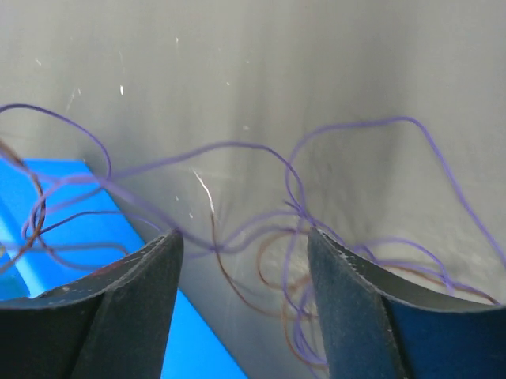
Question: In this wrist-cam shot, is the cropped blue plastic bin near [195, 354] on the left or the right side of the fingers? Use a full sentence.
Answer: The lateral correction needed for the cropped blue plastic bin near [195, 354] is to the left.

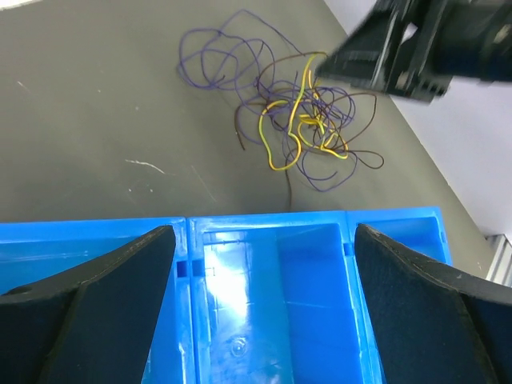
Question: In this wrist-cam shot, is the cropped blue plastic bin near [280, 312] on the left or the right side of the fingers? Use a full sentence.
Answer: The lateral correction needed for the cropped blue plastic bin near [280, 312] is to the right.

